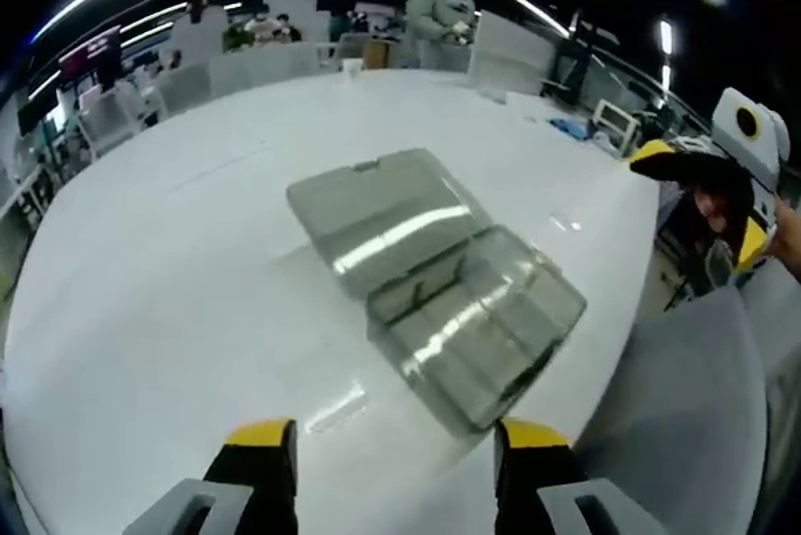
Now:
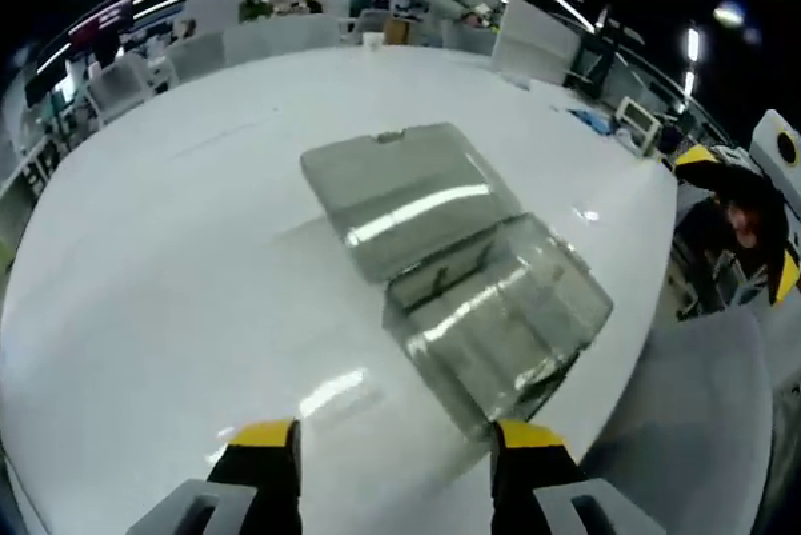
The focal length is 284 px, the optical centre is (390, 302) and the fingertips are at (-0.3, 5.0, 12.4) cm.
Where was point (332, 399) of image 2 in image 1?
[322, 410]
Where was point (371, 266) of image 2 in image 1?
[355, 285]
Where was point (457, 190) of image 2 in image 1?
[435, 212]
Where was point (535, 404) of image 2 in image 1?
[510, 401]
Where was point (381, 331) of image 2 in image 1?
[367, 344]
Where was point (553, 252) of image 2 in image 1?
[525, 259]
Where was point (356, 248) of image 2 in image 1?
[342, 271]
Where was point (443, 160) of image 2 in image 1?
[419, 185]
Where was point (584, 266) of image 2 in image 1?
[555, 269]
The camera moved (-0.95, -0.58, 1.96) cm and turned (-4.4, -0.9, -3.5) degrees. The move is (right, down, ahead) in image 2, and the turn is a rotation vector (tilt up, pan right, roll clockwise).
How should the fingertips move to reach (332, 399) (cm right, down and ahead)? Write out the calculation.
In image 1: (322, 410)
Lens distortion: too large to triangulate
Depth by eye ≈ 17.7 cm
Right of the camera ≈ -3.8 cm
Down from the camera ≈ 6.4 cm
From the fingertips = (right, down, depth) - fingertips = (-3.8, 6.4, 17.7) - (-0.3, 5.0, 12.4) = (-3.5, 1.4, 5.3) cm
Would the fingertips close on that exact spot? no
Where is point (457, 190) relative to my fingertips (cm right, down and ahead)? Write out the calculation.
In image 1: (435, 212)
Lens distortion: too large to triangulate
Depth by eye ≈ 23.0 cm
Right of the camera ≈ 5.9 cm
Down from the camera ≈ -9.8 cm
From the fingertips = (right, down, depth) - fingertips = (5.9, -9.8, 23.0) - (-0.3, 5.0, 12.4) = (6.2, -14.8, 10.6) cm
Would the fingertips close on that exact spot? no
